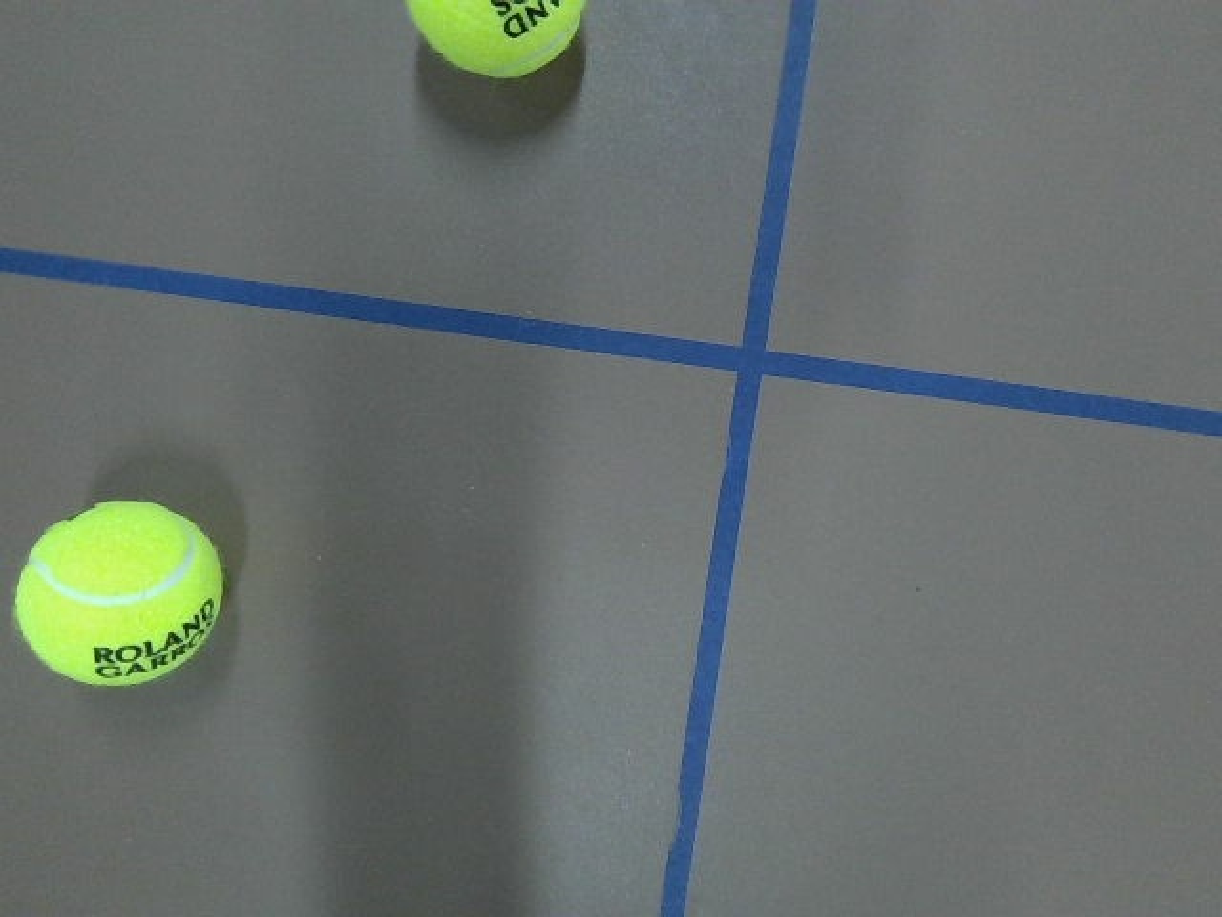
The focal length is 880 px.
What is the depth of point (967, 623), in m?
0.368
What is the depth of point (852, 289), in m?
0.363
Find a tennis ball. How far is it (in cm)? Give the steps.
Location: (121, 581)
Endpoints: (119, 501), (119, 684)
Size in the image = 684 - 501 = 183 px
Real size ≈ 6.6 cm
Distance = focal length × real size / size in the image = 880 × 6.6 / 183 = 31.7 cm
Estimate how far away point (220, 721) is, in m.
0.371
